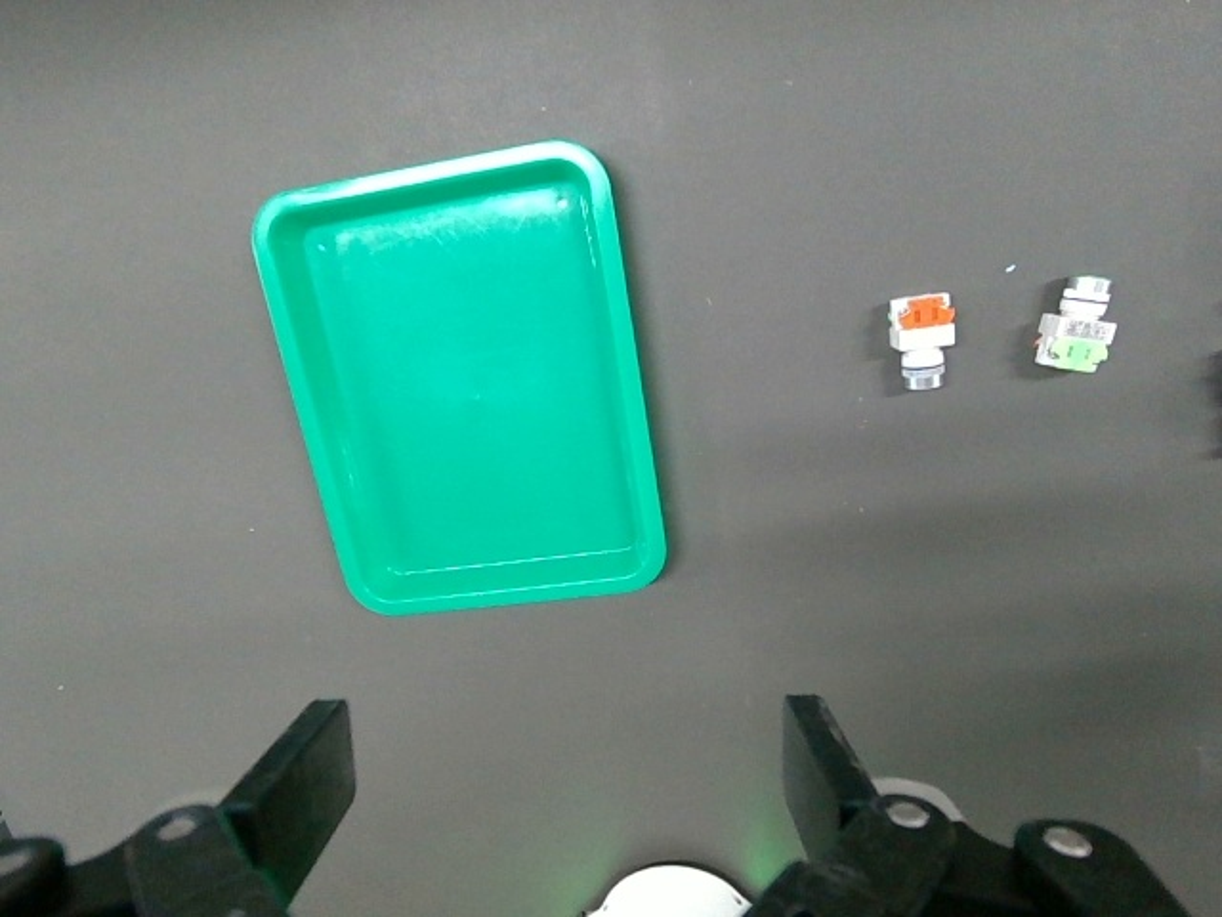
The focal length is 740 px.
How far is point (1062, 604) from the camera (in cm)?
57.1
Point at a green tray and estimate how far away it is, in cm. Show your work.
Position in the image: (447, 297)
Edges: (422, 167), (501, 603)
Size in the image = √((501 - 422)² + (603 - 167)²) = 443 px
Actual size ≈ 32.8 cm
Depth = focal length × actual size / size in the image = 740 × 32.8 / 443 = 54.8 cm
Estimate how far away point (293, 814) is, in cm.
12.3
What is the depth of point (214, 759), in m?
0.702
